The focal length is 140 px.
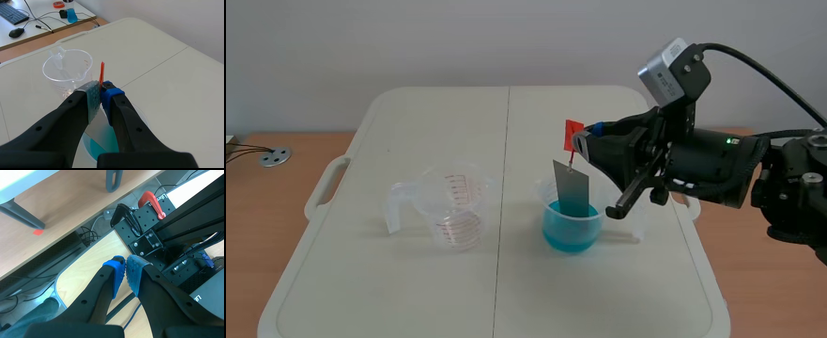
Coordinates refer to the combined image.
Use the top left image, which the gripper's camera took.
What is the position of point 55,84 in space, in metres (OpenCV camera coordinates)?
(-0.110, 0.003, 0.256)

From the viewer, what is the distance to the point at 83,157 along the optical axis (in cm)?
24.3

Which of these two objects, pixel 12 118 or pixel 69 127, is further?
pixel 12 118

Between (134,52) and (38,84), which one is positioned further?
(134,52)

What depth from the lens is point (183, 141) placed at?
0.868 feet

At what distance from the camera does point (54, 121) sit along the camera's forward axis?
0.225 feet

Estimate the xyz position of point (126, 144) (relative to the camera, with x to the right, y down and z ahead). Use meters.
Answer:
(0.006, 0.030, 0.068)

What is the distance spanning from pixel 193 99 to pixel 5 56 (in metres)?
0.909

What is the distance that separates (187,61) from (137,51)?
0.155 m

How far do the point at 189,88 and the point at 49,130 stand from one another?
35.9 centimetres

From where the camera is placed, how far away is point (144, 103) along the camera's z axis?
1.042 ft

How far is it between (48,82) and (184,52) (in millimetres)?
414

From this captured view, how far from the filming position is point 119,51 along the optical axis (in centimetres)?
43.5

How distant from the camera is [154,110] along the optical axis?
308mm

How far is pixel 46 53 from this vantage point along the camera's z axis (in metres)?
0.418

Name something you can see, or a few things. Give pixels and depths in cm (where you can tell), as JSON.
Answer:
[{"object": "handle", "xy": [102, 71]}, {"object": "keyboard", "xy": [14, 13], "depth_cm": 101.5}, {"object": "blue liquid", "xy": [95, 149], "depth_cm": 21.2}]

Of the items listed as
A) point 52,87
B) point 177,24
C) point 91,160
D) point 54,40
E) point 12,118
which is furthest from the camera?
point 54,40

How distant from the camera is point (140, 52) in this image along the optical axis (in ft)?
1.429
